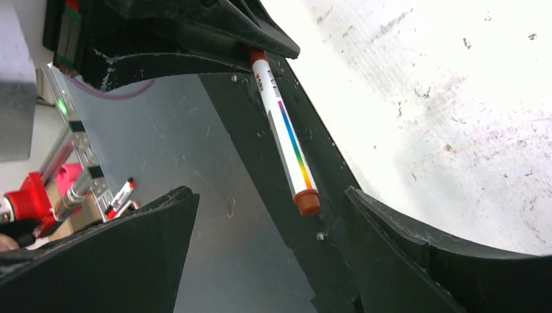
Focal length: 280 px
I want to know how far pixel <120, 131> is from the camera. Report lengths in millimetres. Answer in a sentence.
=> The z-distance from the camera to pixel <120, 131> is 577 mm.
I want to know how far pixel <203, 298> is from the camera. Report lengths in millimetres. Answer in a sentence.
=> The z-distance from the camera to pixel <203, 298> is 500 mm.
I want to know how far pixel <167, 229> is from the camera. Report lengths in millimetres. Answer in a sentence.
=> The z-distance from the camera to pixel <167, 229> is 107 mm.
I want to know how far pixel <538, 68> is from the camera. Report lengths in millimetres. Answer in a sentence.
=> The z-distance from the camera to pixel <538, 68> is 230 mm.
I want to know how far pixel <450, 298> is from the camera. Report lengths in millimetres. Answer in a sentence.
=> The z-distance from the camera to pixel <450, 298> is 59 mm.
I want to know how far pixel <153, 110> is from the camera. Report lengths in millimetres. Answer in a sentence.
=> The z-distance from the camera to pixel <153, 110> is 509 mm.
